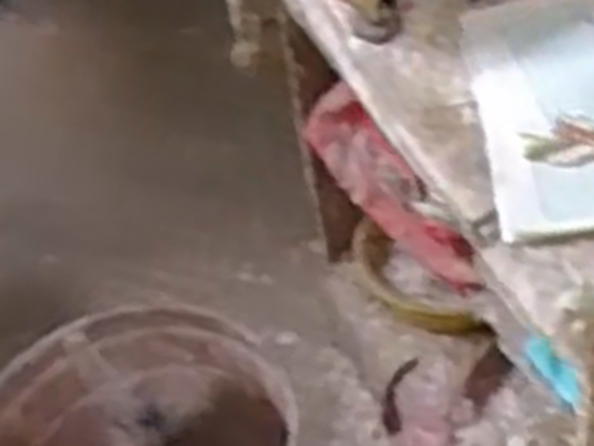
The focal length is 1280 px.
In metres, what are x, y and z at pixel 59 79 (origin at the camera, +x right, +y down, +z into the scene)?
(-0.359, -0.224, 2.068)

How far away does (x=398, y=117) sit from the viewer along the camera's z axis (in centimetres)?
103.2

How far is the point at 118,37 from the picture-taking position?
2085 mm

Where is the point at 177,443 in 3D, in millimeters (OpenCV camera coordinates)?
(-120, 230, 1388)

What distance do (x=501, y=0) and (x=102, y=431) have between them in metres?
0.584

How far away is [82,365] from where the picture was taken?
1.253 metres

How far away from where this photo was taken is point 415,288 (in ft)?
4.732

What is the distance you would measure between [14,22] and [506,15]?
116.8 cm

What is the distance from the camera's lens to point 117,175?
2.026m

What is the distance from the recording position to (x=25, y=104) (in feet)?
6.769

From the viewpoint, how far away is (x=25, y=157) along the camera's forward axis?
2047mm

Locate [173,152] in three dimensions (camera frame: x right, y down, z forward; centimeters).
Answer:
(-17.7, -10.6, 195.3)

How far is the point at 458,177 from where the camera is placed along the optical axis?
976 millimetres

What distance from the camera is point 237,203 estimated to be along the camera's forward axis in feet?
6.249

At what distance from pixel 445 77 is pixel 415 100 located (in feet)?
0.117

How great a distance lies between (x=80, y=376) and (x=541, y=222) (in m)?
0.522
